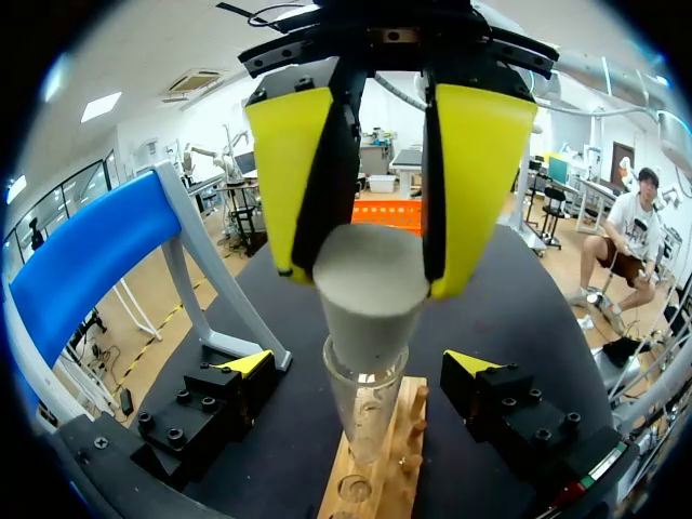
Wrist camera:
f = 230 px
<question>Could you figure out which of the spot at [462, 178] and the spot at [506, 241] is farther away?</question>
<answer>spot at [506, 241]</answer>
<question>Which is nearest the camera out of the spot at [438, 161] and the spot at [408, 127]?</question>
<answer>spot at [438, 161]</answer>
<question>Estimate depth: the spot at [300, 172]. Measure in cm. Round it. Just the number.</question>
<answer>6</answer>
